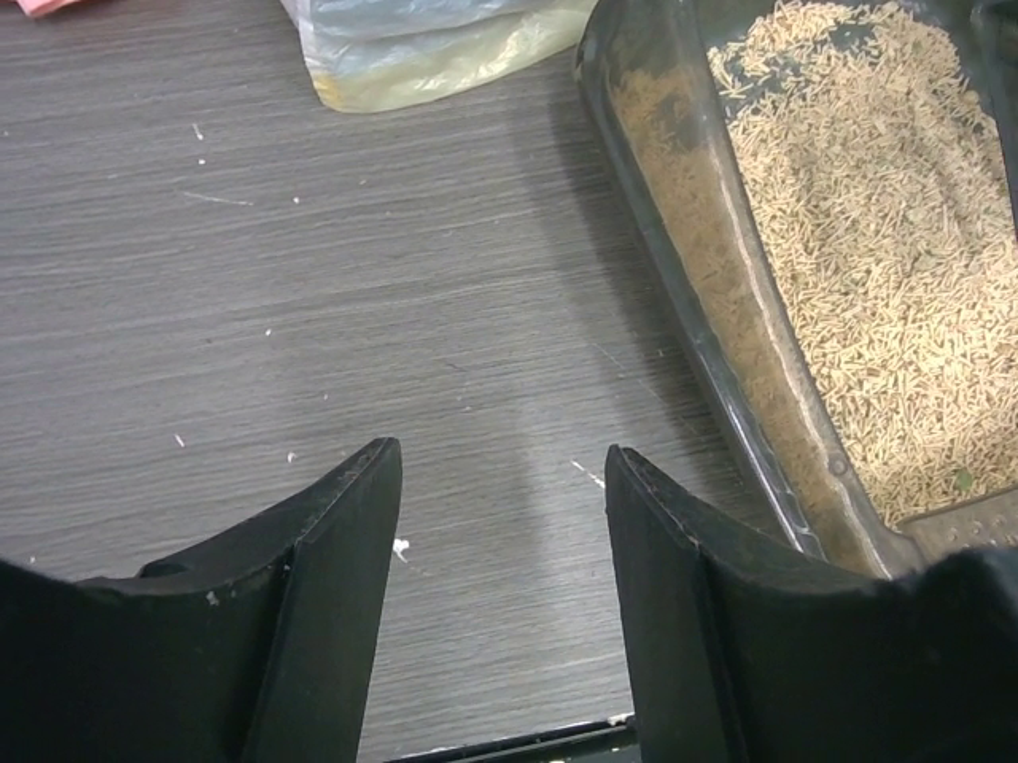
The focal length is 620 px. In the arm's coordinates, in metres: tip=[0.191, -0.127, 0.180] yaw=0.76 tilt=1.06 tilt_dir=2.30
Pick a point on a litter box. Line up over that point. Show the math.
Litter box: pixel (780, 428)
Where the gripper would land: (481, 477)
Error right in the image ≈ 0.116 m
Error up in the image ≈ 0.018 m
Image right, in the arm's axes = (cos(yaw), sin(yaw)) = (cos(0.76), sin(0.76)) = (0.725, 0.689)
Image up, in the arm's axes = (-sin(yaw), cos(yaw)) = (-0.689, 0.725)
Move = error right × image right + error up × image up = 0.116 × (0.725, 0.689) + 0.018 × (-0.689, 0.725) = (0.072, 0.093) m
Goal = tip + move = (0.191, -0.127) + (0.072, 0.093) = (0.263, -0.034) m
Distance to move = √(0.072² + 0.093²) = 0.118 m
Already lined up (within 0.02 m)? 0.118 ≥ 0.02, so no
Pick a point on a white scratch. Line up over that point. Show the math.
White scratch: pixel (188, 194)
Where the gripper would land: (481, 477)
Error right in the image ≈ -0.159 m
Error up in the image ≈ 0.145 m
Image right, in the arm's axes = (cos(yaw), sin(yaw)) = (cos(0.76), sin(0.76)) = (0.725, 0.689)
Image up, in the arm's axes = (-sin(yaw), cos(yaw)) = (-0.689, 0.725)
Move = error right × image right + error up × image up = -0.159 × (0.725, 0.689) + 0.145 × (-0.689, 0.725) = (-0.215, -0.004) m
Goal = tip + move = (0.191, -0.127) + (-0.215, -0.004) = (-0.024, -0.131) m
Distance to move = √((-0.215)² + (-0.004)²) = 0.215 m
Already lined up (within 0.02 m)? 0.215 ≥ 0.02, so no
